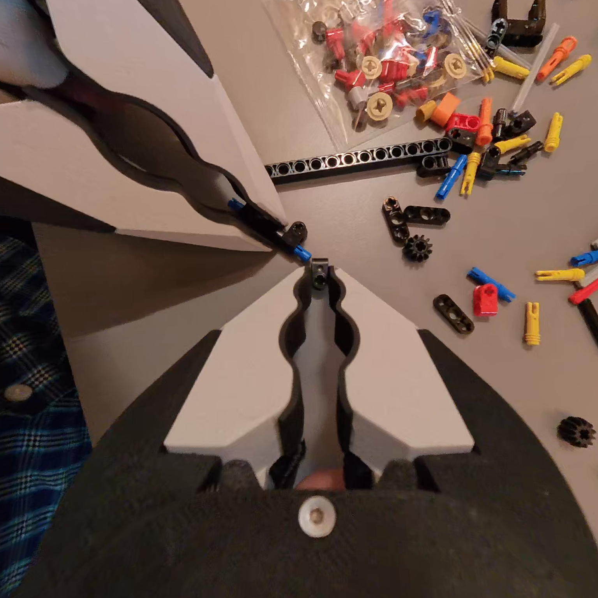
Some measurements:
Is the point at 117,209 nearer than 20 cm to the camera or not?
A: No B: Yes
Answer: B
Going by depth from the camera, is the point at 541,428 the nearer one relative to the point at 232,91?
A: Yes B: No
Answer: A
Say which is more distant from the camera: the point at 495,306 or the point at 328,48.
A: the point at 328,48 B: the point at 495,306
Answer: A
